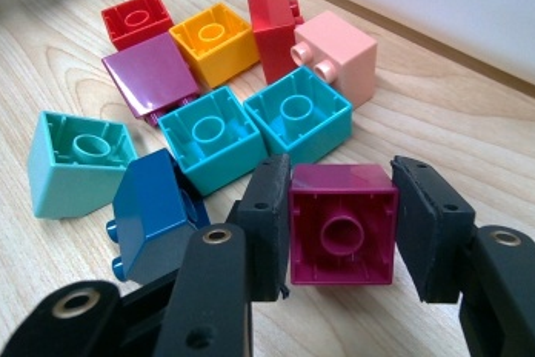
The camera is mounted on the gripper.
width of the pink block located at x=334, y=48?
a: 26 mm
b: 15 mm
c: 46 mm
a
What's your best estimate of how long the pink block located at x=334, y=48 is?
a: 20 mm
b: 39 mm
b
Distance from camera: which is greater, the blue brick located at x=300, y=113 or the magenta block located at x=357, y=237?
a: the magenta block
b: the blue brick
b
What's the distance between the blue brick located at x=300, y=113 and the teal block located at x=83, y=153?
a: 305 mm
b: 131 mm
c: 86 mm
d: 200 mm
c
